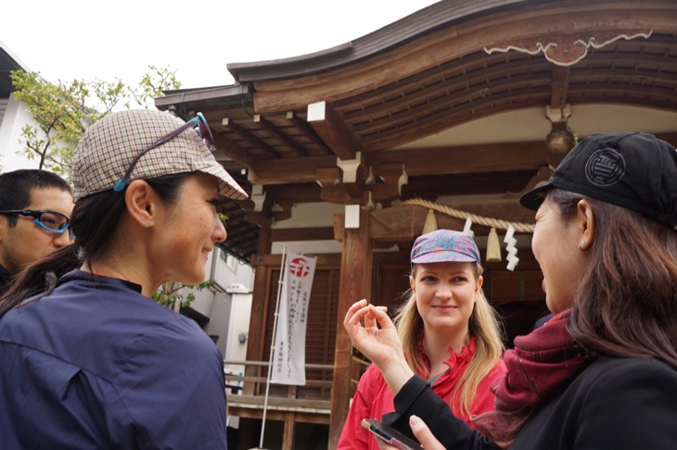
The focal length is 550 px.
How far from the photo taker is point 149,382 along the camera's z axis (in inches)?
43.0

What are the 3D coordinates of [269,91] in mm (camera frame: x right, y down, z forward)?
(-841, -1632, 6727)

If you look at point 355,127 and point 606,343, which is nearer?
point 606,343

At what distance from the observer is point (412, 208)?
23.9 ft

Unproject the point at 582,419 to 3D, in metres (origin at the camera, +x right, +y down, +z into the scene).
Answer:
(0.46, 0.37, 1.04)

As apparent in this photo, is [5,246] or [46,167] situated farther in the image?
[46,167]

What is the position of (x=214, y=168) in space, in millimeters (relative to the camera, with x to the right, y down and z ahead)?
(-334, -154, 1489)

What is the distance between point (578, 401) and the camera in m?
1.08

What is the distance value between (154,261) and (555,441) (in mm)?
1037

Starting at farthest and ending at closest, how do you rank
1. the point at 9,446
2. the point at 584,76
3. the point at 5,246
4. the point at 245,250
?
the point at 245,250 → the point at 584,76 → the point at 5,246 → the point at 9,446

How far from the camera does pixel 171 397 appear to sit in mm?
1086

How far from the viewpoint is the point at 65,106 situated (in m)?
8.23

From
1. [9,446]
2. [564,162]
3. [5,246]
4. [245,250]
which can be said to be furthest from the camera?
[245,250]

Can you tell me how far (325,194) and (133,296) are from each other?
655 centimetres

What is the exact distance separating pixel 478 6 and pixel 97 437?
5.78 m

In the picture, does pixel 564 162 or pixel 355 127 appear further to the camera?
pixel 355 127

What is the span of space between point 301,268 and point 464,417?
6526 millimetres

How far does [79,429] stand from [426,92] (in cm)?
617

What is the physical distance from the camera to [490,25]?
19.1 feet

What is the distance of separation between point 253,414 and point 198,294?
33.5ft

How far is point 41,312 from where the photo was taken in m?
1.22

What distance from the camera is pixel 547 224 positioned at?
1.39 metres

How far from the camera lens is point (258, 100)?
22.2 ft
